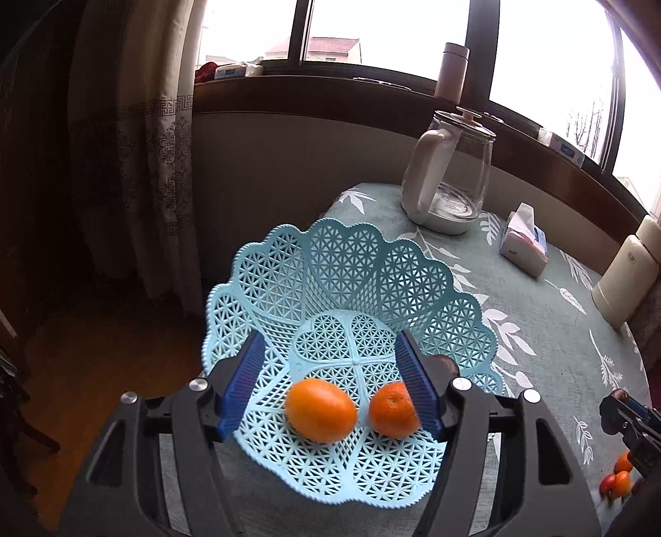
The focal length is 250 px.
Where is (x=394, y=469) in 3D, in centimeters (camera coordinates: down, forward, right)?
(12.1, 11.5, 4.0)

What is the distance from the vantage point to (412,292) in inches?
9.09

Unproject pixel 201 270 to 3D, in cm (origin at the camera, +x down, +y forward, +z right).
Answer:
(-0.2, 106.8, -58.1)

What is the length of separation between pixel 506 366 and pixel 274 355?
0.756 ft

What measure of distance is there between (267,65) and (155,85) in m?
0.36

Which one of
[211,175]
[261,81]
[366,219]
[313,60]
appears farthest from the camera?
[211,175]

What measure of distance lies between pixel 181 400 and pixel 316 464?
3.51 inches

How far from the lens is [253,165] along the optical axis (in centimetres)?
69.6

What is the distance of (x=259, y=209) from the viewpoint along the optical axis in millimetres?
779

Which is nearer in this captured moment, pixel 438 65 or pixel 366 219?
pixel 366 219

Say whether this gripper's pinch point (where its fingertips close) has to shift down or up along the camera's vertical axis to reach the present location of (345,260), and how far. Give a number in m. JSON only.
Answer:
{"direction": "up", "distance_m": 0.044}

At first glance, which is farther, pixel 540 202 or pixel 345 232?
pixel 540 202

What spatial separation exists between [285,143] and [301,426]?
67.8 centimetres

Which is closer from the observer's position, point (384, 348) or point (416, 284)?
point (384, 348)

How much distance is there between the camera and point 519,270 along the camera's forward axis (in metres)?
0.34

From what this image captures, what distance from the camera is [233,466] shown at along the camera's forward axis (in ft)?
0.38

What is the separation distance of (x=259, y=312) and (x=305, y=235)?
0.07 m

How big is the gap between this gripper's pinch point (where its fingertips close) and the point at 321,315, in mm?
84

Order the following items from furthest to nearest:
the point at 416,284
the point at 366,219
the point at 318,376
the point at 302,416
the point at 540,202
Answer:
1. the point at 540,202
2. the point at 366,219
3. the point at 416,284
4. the point at 318,376
5. the point at 302,416

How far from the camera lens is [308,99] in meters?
0.54

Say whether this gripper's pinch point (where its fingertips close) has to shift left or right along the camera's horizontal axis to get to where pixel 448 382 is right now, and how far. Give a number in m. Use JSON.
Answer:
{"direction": "right", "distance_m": 0.042}

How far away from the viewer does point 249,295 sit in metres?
0.17

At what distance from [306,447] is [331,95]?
667 mm

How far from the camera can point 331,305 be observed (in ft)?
0.74

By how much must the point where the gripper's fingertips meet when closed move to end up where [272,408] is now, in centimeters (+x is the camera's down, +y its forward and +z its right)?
(4.9, 0.5, -3.3)

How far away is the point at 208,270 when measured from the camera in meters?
1.05

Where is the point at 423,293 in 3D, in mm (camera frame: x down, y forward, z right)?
(21, 227, 90)
